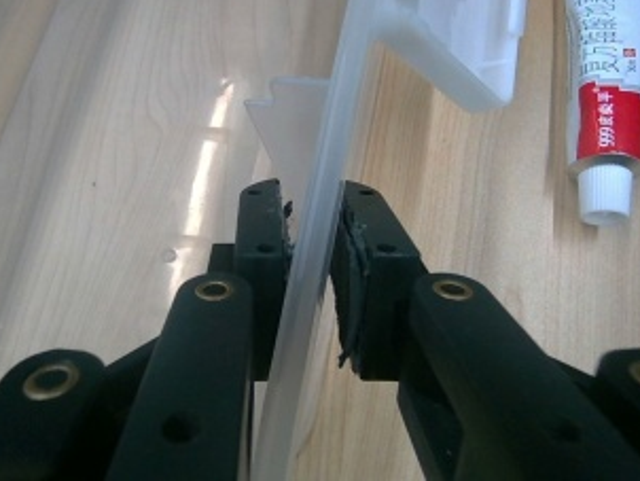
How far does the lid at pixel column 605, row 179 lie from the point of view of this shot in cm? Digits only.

14.8

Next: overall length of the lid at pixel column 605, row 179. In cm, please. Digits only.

2.0

